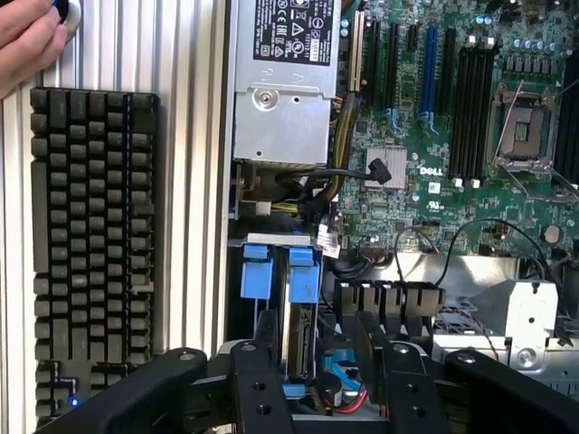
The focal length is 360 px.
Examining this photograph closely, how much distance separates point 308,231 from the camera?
0.35m

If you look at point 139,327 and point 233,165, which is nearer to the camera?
point 233,165

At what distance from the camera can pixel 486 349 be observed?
0.33 meters

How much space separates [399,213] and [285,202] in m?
0.15

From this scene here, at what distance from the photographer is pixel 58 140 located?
1.161 ft

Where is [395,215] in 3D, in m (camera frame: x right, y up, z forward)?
(0.120, 0.006, 0.400)

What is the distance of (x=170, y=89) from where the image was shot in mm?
388

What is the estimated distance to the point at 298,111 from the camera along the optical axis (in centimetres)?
23.5

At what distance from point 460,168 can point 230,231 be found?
10.84 inches

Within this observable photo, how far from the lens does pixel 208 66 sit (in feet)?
1.27

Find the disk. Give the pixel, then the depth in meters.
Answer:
[303,298], 0.256 meters

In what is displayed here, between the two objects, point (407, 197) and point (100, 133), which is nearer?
point (100, 133)

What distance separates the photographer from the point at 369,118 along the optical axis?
1.267 ft

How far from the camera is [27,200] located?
0.39 metres

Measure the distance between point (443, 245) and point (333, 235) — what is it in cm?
15.5

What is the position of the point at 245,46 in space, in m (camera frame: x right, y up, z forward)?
(-0.028, 0.112, 0.228)

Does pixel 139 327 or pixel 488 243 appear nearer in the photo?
pixel 139 327

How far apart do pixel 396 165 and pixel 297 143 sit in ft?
0.60
